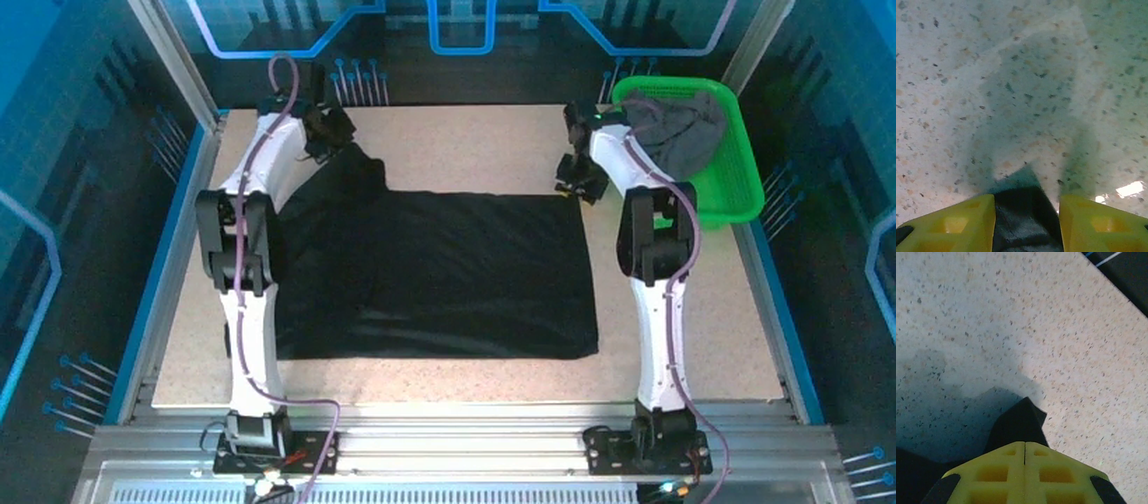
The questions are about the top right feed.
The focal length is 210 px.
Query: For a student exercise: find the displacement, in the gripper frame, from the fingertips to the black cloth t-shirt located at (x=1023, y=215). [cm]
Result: In the tool frame, the black cloth t-shirt located at (x=1023, y=215) is offset from the fingertips by 0.2 cm left, 0.5 cm down and 0.2 cm back.
